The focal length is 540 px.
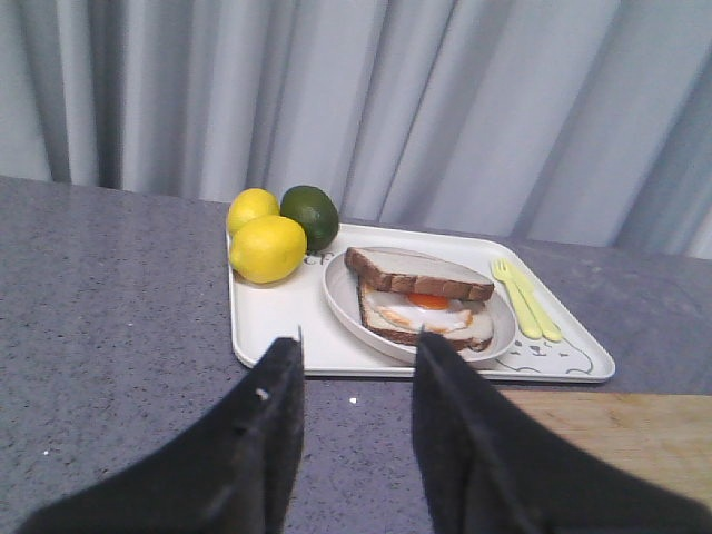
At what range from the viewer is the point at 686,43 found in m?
0.743

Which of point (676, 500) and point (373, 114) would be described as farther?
point (373, 114)

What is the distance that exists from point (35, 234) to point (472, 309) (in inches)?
17.22

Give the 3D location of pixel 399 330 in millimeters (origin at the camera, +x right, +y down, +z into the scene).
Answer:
(39, 80, 492)

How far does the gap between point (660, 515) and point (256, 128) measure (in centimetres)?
66.4

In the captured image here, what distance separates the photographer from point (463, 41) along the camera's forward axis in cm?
66.2

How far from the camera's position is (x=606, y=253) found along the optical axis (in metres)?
0.843

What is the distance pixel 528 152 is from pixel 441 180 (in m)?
0.129

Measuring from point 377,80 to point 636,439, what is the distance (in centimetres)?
47.2

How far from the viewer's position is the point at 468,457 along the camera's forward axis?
0.258ft

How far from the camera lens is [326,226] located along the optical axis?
1.956 ft

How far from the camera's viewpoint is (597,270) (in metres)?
0.778

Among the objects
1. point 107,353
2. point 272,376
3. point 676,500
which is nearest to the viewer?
point 676,500

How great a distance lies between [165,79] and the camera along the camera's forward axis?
624 millimetres

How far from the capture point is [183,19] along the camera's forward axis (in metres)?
0.605

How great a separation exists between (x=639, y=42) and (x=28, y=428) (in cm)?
79.8

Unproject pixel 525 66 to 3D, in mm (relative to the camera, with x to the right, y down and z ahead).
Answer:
(222, -231, 721)

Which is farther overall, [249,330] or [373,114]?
[373,114]

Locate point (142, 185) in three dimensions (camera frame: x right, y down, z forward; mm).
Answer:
(-261, -70, 669)

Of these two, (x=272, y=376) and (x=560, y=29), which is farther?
(x=560, y=29)

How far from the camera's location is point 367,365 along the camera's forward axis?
1.558 feet

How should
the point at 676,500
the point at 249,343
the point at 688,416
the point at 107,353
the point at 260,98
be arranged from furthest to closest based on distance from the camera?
the point at 260,98 → the point at 688,416 → the point at 249,343 → the point at 107,353 → the point at 676,500

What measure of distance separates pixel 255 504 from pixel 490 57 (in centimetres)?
71.9
